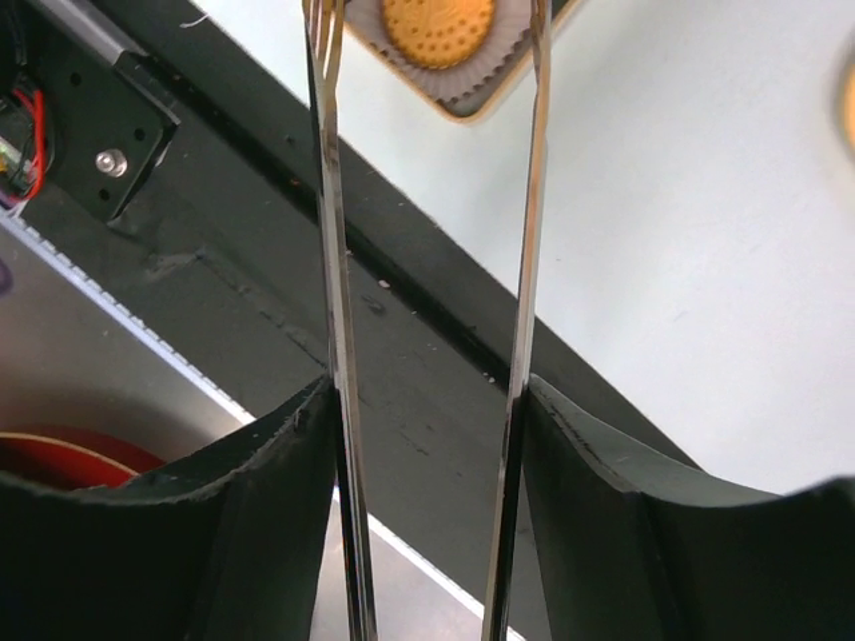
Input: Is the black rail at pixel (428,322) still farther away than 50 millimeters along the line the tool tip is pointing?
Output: Yes
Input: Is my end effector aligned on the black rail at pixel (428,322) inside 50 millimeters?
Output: No
